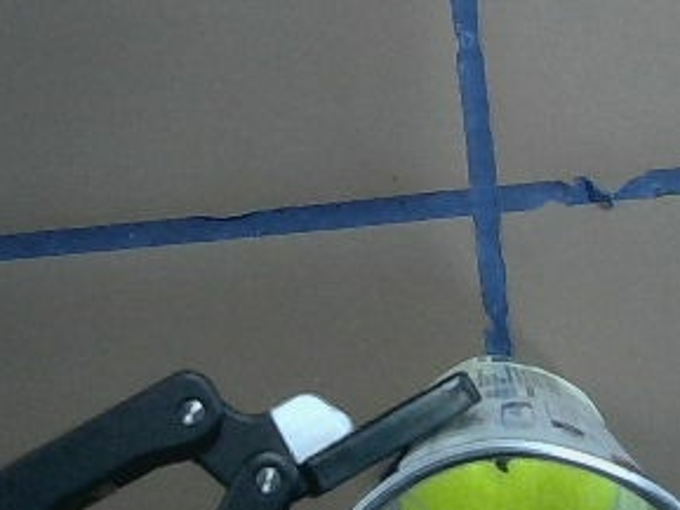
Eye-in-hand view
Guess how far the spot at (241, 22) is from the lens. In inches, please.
16.4
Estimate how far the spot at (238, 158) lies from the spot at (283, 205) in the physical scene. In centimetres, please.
2.5
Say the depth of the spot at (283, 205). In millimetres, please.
409
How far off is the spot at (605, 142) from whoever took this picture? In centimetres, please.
38.9
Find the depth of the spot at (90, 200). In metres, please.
0.422
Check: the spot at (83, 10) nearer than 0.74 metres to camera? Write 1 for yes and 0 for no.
1
